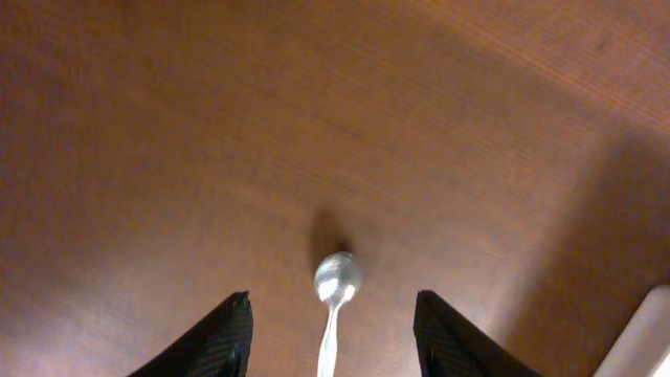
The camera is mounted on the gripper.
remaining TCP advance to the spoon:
0.08 m
